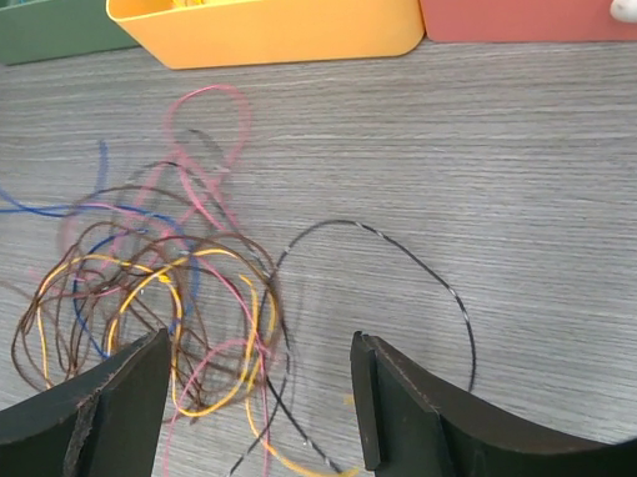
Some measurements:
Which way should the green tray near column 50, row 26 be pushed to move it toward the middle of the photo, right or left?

right

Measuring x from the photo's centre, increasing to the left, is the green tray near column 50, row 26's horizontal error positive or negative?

positive

